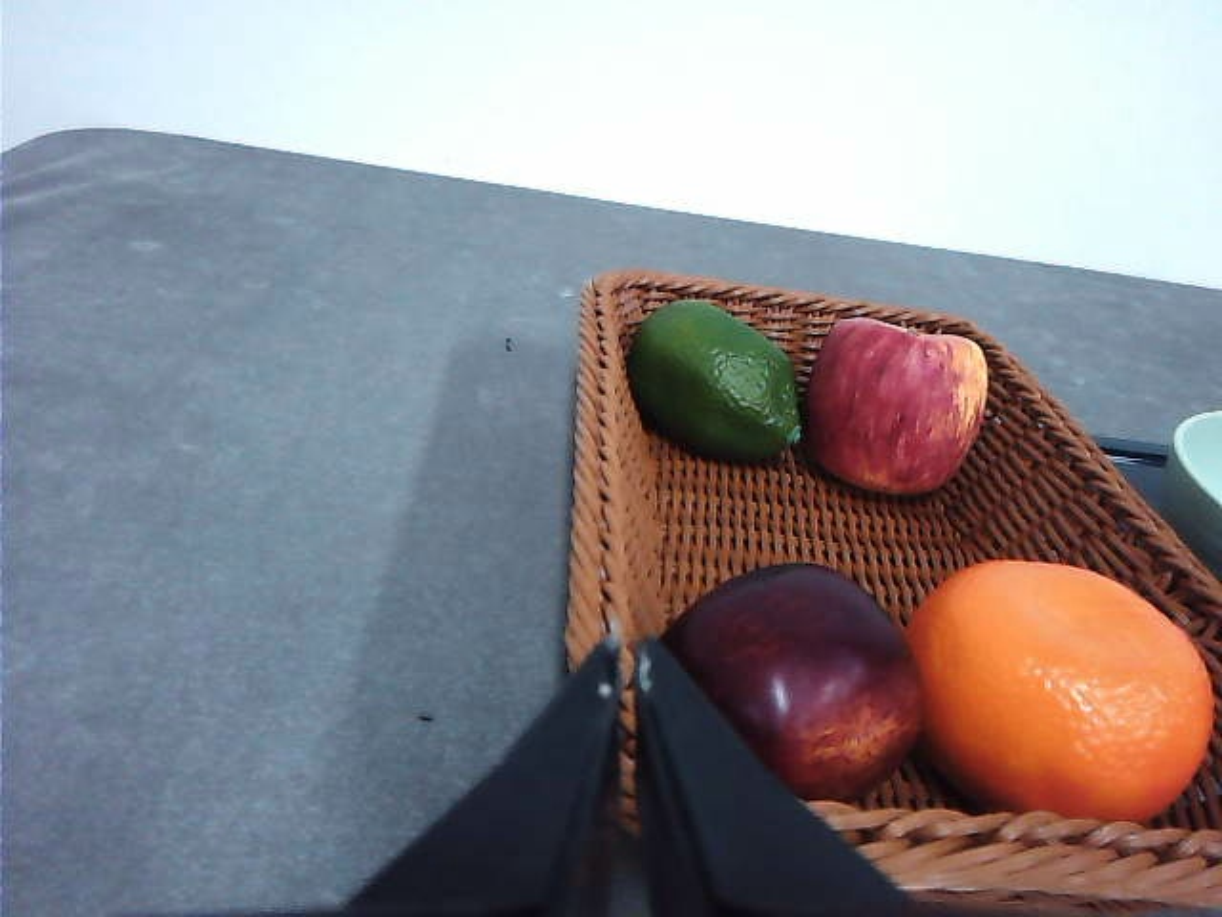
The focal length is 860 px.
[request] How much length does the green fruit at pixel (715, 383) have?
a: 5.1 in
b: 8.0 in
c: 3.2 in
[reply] c: 3.2 in
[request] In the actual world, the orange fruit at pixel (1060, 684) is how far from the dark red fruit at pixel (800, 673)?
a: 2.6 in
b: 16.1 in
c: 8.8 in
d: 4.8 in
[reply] a: 2.6 in
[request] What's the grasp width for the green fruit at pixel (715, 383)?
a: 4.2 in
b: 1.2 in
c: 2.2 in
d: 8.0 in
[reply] c: 2.2 in
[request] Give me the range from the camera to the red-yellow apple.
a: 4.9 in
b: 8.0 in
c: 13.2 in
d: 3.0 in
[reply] c: 13.2 in
